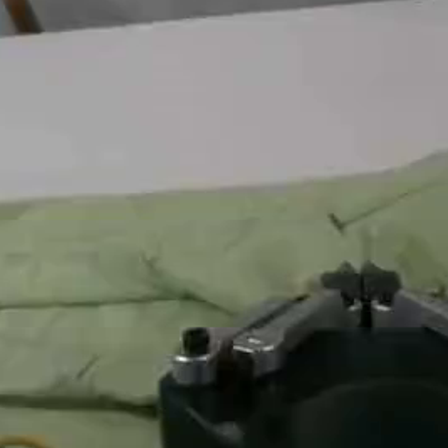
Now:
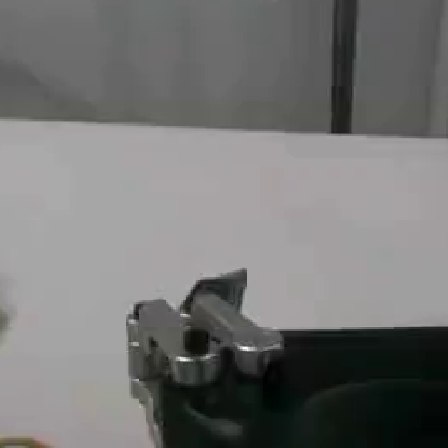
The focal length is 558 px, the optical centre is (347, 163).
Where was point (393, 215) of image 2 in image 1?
out of view
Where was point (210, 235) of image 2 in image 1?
[306, 109]
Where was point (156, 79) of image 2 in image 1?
out of view
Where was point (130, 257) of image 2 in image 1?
[226, 138]
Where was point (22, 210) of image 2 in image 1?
[114, 108]
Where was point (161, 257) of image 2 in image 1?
[259, 135]
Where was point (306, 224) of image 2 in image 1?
[408, 87]
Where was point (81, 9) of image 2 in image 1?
out of view
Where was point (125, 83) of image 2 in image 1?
[197, 0]
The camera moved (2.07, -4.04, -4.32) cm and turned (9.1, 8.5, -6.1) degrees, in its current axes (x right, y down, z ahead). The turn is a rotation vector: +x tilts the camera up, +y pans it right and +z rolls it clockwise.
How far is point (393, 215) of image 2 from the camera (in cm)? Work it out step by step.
Match in image 1: out of view, so can't triangulate
Estimated depth ≈ 50.7 cm
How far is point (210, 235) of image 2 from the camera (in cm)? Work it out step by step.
Match in image 1: (306, 109)
Lens distortion: small
Corrected for the turn = (306, 109) rotated by (-9.1, -8.5, 6.1) degrees = (223, 189)
Parallax in y = 189 - 235 = -46 px
Pixels from centre = 189 - 163 = 26 px
Depth = (focal length * move down - pixels from centre * move ahead) / parallax = (558 * (-4.04) - 26 * (-4.32)) / (-46) = (-2254.32 - (-112.32)) / (-46) = -2142 / (-46) = 46.6 cm
